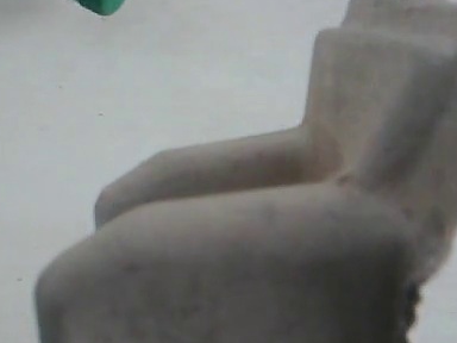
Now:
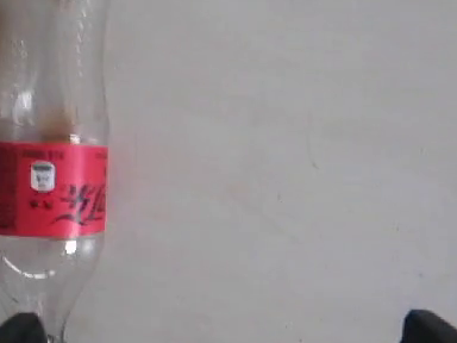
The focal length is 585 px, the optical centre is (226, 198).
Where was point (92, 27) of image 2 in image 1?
out of view
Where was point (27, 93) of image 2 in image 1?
out of view
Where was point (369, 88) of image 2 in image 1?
out of view
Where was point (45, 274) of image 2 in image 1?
out of view
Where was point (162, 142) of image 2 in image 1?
out of view
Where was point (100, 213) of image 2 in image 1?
out of view
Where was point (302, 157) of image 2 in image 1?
out of view
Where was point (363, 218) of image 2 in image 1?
[55, 114]
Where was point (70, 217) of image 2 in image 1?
out of view
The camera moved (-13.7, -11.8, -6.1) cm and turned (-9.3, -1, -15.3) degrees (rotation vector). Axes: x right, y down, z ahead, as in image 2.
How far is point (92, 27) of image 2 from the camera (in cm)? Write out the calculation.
Same point in image 1: out of view, so can't triangulate
Estimated depth ≈ 33.0 cm
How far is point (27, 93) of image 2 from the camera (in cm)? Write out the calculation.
Same point in image 1: out of view, so can't triangulate
Estimated depth ≈ 33.1 cm
